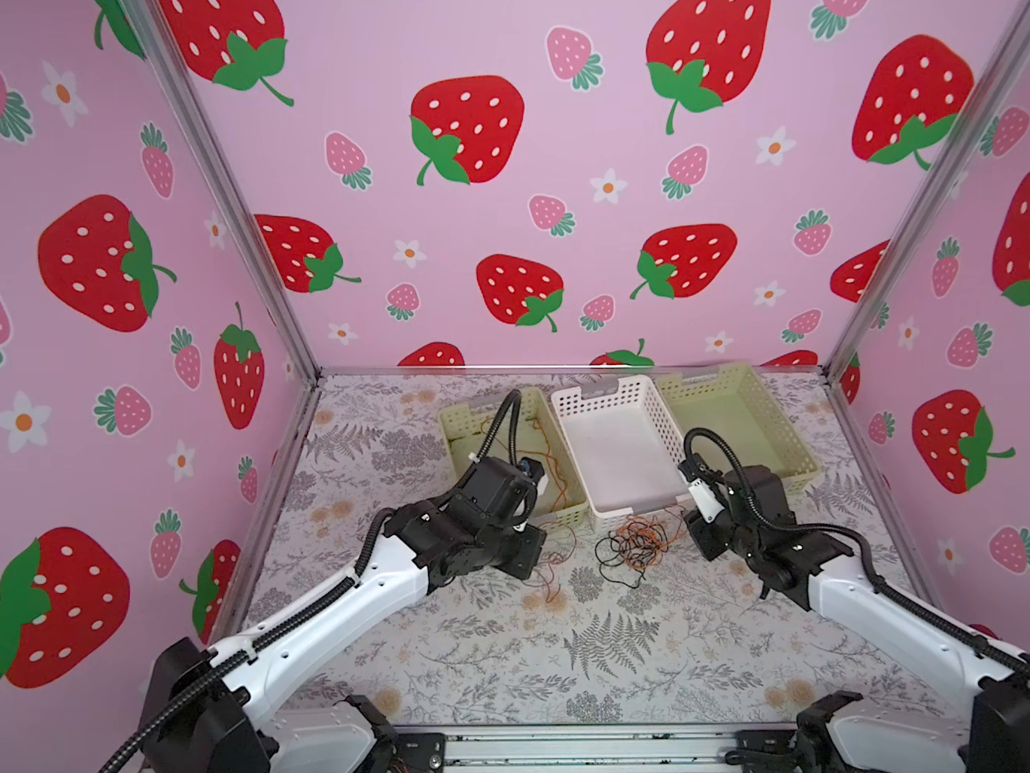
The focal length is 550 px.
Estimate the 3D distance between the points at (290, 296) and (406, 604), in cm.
82.6
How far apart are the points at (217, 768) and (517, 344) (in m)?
0.939
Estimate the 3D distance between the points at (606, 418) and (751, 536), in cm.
49.6
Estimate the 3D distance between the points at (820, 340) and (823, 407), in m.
0.151
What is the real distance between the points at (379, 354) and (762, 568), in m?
0.924
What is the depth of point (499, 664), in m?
0.842
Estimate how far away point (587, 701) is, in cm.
80.8
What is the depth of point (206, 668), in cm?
41.7
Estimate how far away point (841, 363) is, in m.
1.235
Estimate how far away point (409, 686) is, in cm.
82.1
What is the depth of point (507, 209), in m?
0.984
